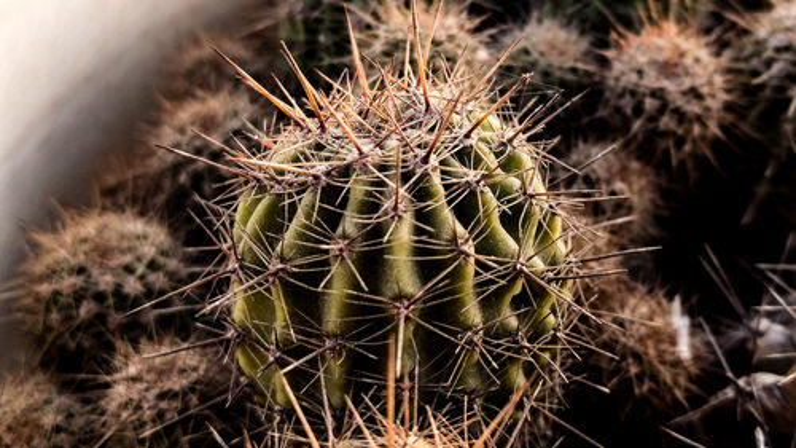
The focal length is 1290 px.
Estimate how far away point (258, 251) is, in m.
0.465
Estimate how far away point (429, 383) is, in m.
0.465
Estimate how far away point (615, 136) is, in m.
0.626
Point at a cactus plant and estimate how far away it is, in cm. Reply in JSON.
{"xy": [398, 244], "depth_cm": 44.5}
